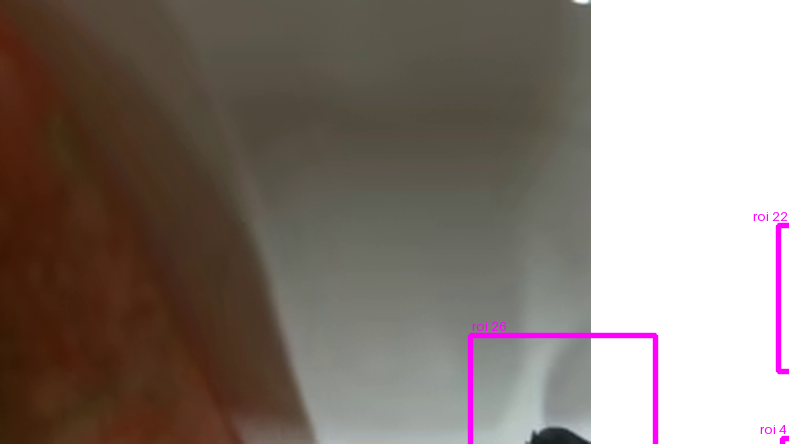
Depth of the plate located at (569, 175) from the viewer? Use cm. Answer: 9.3 cm.
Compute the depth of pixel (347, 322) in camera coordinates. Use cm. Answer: 10.4 cm.
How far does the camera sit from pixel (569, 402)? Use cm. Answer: 11.6 cm.
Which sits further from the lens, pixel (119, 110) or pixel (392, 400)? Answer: Pixel (392, 400).
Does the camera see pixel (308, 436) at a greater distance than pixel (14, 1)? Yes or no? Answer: Yes.
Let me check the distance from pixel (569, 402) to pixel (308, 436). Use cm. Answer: 3.9 cm.
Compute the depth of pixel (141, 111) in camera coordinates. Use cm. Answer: 8.1 cm.
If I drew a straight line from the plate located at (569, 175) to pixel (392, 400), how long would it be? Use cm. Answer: 4.2 cm.
